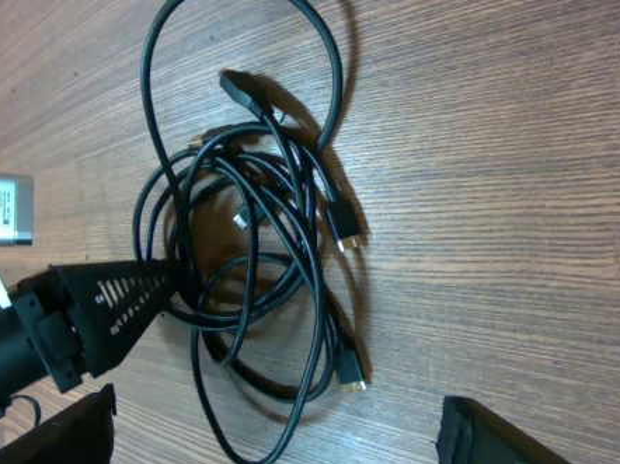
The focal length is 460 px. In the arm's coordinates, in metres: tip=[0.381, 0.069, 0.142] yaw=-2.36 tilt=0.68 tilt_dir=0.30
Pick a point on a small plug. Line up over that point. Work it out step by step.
Small plug: at (341, 215)
Where the gripper would land: (469, 290)
Offset right in the image ≈ -0.068 m
Offset up in the image ≈ 0.034 m
Image right, in the arm's axes = (cos(yaw), sin(yaw)) = (cos(-2.36), sin(-2.36)) = (-0.710, -0.704)
Image up, in the arm's axes = (-sin(yaw), cos(yaw)) = (0.704, -0.710)
Move = offset right × image right + offset up × image up = -0.068 × (-0.710, -0.704) + 0.034 × (0.704, -0.710) = (0.072, 0.024) m
Goal = tip + move = (0.381, 0.069) + (0.072, 0.024) = (0.453, 0.093) m
Length of the move = √(0.072² + 0.024²) = 0.076 m
Already lined up (within 0.02 m)? 0.076 ≥ 0.02, so no
